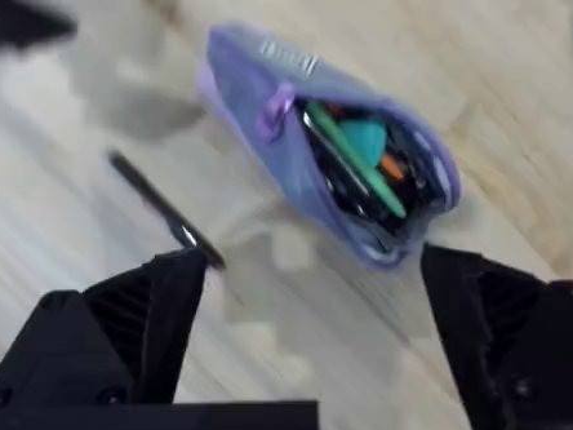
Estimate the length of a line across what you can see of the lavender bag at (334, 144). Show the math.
True span ≈ 20.7 cm
Edges: (208, 45), (430, 220)
Apparent span = √((430 - 208)² + (220 - 45)²) = 283 px
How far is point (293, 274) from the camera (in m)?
0.40
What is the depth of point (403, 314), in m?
0.40
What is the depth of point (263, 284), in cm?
39.7
